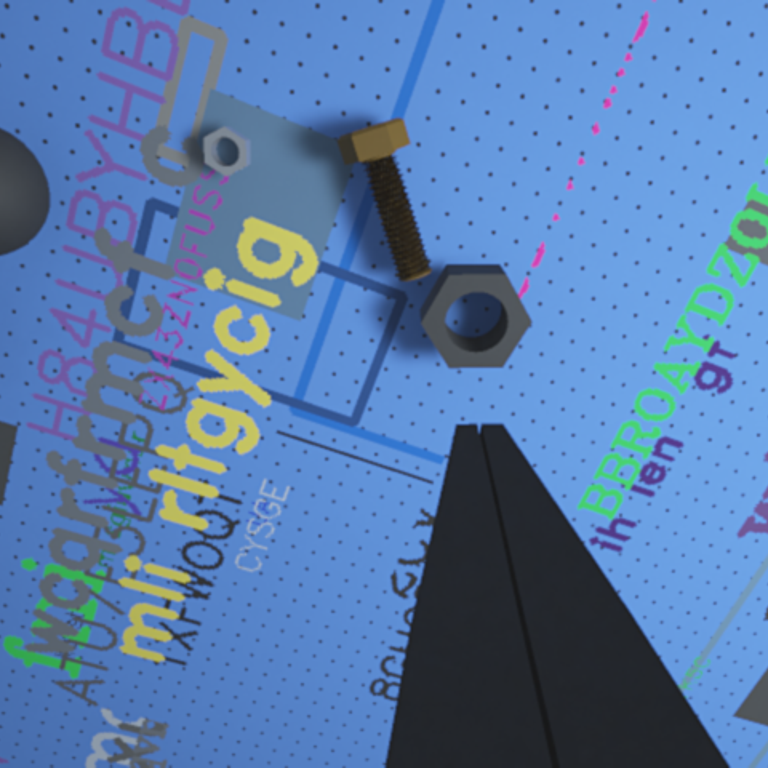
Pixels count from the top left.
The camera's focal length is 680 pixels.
Question: gripper to the nut @ x=213, y=157 move?? left right up down fwd back
(A) 2.9 inches to the right; 1.6 inches up; 4.8 inches forward
(B) 2.9 inches to the right; 1.6 inches down; 4.8 inches forward
(C) 2.9 inches to the left; 1.6 inches up; 4.8 inches forward
(D) 2.9 inches to the left; 1.6 inches down; 4.8 inches forward
Answer: C

Question: gripper to the bolt move?? left right up down fwd back
(A) 0.7 inches to the left; 1.2 inches down; 4.5 inches forward
(B) 0.7 inches to the left; 1.2 inches up; 4.5 inches forward
Answer: B

Question: gripper to the point at x=556, y=471 move?? left right up down fwd back
(A) 1.7 inches to the left; 3.0 inches down; 4.9 inches forward
(B) 1.7 inches to the left; 3.0 inches up; 4.9 inches forward
(C) 1.7 inches to the right; 3.0 inches up; 4.9 inches forward
(D) 1.7 inches to the right; 3.0 inches down; 4.9 inches forward
Answer: D

Question: gripper to the point at x=338, y=615 move?? left right up down fwd back
(A) 1.7 inches to the left; 5.7 inches down; 4.8 inches forward
(B) 1.7 inches to the right; 5.7 inches down; 4.8 inches forward
(C) 1.7 inches to the right; 5.7 inches up; 4.8 inches forward
(D) 1.7 inches to the left; 5.7 inches up; 4.8 inches forward
Answer: A

Question: gripper to the point at x=178, y=125 move?? left right up down fwd back
(A) 3.3 inches to the left; 1.9 inches down; 5.0 inches forward
(B) 3.3 inches to the right; 1.9 inches down; 5.0 inches forward
(C) 3.3 inches to the left; 1.9 inches up; 5.0 inches forward
(D) 3.3 inches to the right; 1.9 inches up; 5.0 inches forward
Answer: C

